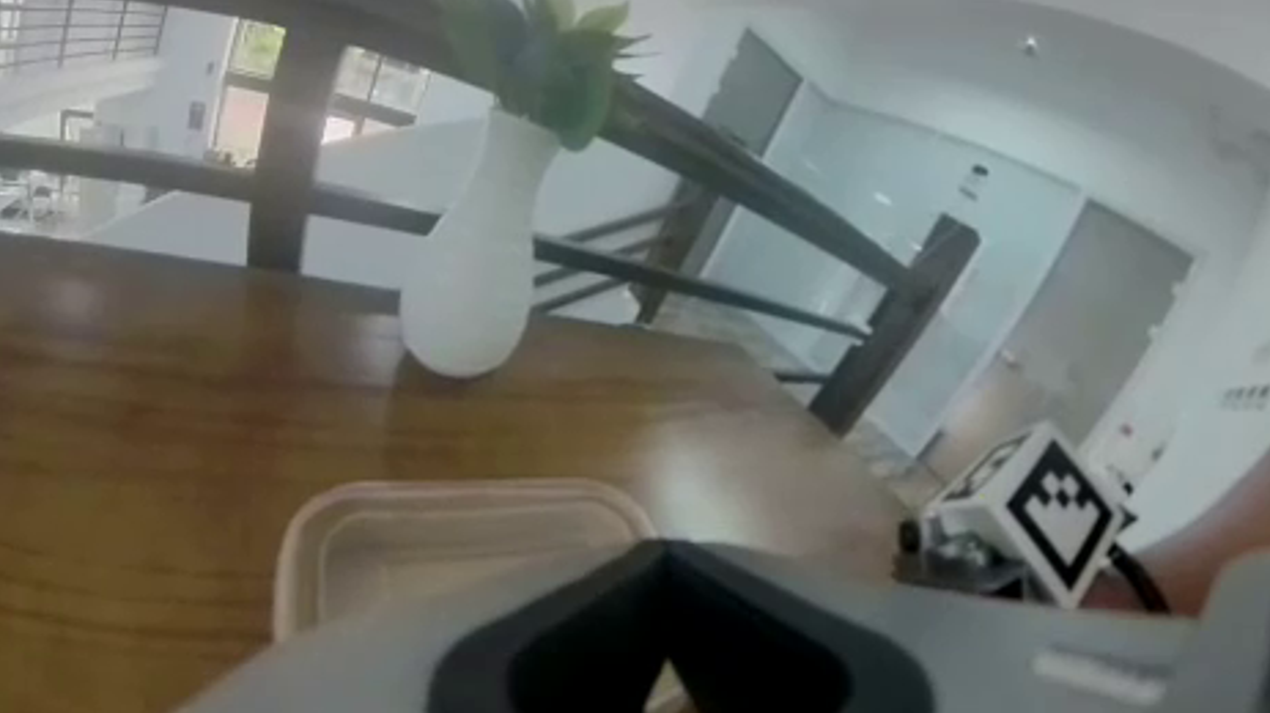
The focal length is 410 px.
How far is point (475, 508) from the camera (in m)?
0.192
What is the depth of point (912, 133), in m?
3.028
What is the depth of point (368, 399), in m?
0.251
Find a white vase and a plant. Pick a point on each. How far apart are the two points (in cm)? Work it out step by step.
White vase: pixel (467, 294), depth ≈ 28.0 cm
Plant: pixel (547, 61), depth ≈ 22.1 cm
Difference in the image plane ≈ 15.3 cm
Depth difference = 28.0 - 22.1 = 5.9 cm
Straight-line distance = √(difference in the image plane² + depth difference²) = √(15.3² + 5.9²) = 16.4 cm
